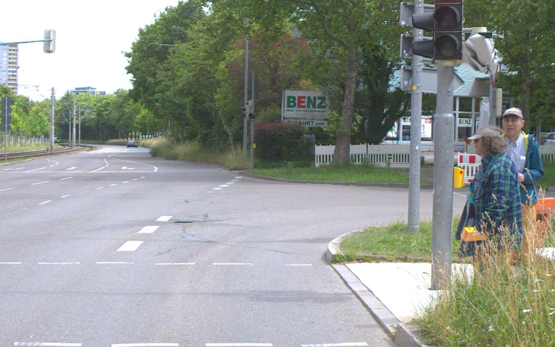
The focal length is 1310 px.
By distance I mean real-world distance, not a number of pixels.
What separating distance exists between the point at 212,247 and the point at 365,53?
33.8 metres

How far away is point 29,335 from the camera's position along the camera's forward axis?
10350 mm

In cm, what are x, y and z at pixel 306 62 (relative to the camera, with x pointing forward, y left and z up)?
(5415, -120, 459)

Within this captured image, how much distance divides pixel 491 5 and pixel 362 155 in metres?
8.64

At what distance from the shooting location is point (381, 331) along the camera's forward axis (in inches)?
421

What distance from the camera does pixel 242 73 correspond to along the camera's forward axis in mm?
64582

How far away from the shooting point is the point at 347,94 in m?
58.5

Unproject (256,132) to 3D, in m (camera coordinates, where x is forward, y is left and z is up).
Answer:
(62.44, 0.98, 1.93)

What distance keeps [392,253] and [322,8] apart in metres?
40.4

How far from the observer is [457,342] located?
827 cm

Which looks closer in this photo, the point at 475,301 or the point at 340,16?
the point at 475,301

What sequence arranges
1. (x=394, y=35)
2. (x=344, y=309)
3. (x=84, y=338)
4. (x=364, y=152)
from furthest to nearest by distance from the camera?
1. (x=364, y=152)
2. (x=394, y=35)
3. (x=344, y=309)
4. (x=84, y=338)

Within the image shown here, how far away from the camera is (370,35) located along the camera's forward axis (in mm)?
49666

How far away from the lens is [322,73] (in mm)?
54471

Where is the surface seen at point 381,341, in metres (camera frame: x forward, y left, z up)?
(10.31, -0.82, -1.31)

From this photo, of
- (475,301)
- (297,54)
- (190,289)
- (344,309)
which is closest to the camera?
(475,301)

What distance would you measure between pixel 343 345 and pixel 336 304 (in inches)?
98.4

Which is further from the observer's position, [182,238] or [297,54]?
[297,54]

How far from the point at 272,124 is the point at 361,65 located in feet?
26.1

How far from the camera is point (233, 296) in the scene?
12984 mm

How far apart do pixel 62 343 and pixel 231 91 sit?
182 feet

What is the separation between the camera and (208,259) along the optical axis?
1677cm

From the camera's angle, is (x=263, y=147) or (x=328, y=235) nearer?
(x=328, y=235)
